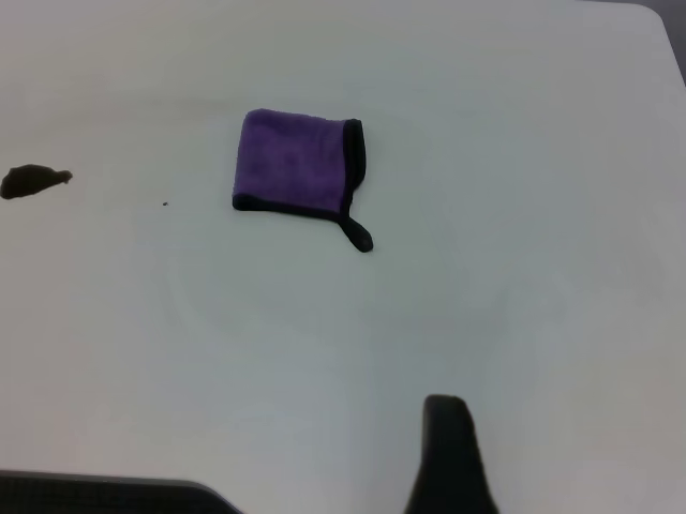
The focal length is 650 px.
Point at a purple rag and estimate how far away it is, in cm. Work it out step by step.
Position in the image: (301, 165)
Edges: (236, 171), (358, 185)
Apparent span = √((358 - 236)² + (185 - 171)²) = 123 px
True span ≈ 11.4 cm
Depth = focal length × true span / apparent span = 650 × 11.4 / 123 = 60.2 cm
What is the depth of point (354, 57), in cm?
71.5
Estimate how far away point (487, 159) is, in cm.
63.6
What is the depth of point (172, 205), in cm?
59.9
